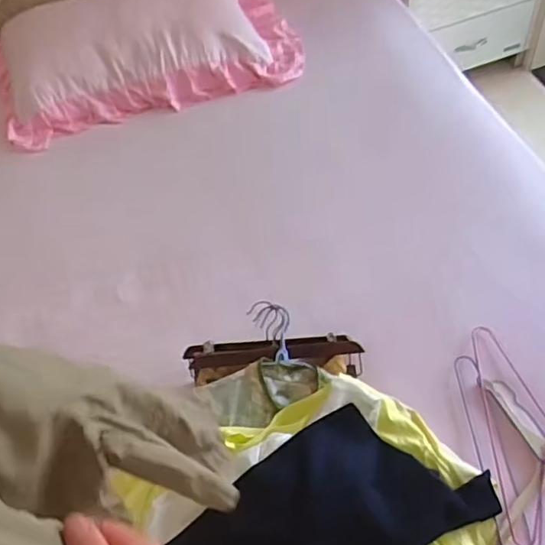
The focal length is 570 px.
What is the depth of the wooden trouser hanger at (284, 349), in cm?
105.6
